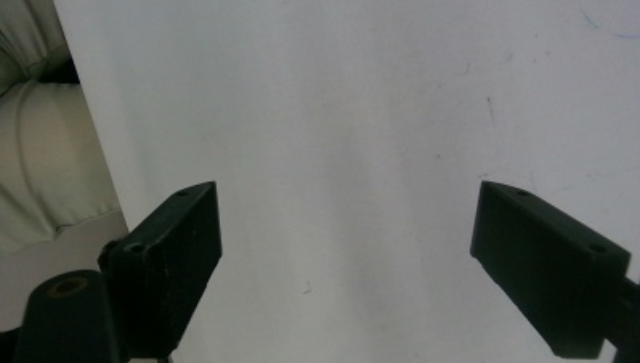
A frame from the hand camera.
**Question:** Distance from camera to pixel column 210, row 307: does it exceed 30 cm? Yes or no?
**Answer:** no

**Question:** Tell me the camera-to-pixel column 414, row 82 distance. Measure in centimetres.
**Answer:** 20.7 cm

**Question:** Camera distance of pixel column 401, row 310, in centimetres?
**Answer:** 21.9 cm

